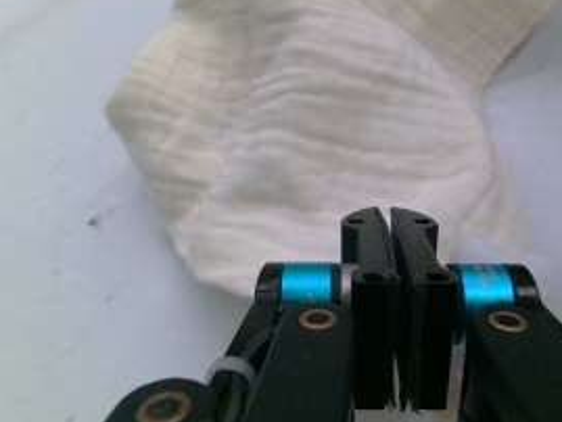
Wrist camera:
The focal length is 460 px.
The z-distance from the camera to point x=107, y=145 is 10 inches.
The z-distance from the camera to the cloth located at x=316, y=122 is 7 inches.
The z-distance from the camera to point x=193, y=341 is 7 inches.
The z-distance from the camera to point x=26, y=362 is 8 inches.
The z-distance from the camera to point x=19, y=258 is 9 inches.
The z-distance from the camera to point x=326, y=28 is 7 inches.
